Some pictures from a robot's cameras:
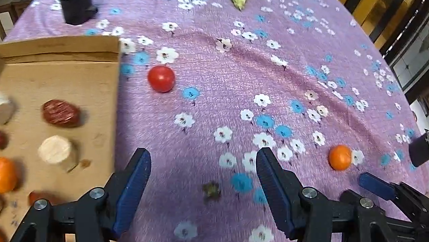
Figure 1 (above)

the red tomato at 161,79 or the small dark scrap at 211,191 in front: small dark scrap
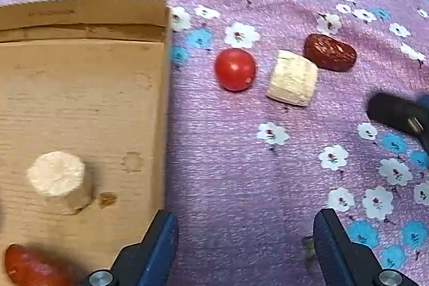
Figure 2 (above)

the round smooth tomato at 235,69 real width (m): 0.030
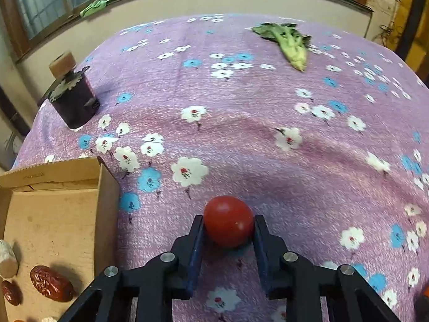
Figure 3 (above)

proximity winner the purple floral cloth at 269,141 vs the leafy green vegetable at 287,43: purple floral cloth
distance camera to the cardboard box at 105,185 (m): 0.112
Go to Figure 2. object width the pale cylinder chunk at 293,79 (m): 0.031
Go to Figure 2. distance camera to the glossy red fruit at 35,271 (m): 0.114
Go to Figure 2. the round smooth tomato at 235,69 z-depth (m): 0.217
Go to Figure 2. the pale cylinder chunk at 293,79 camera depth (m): 0.211
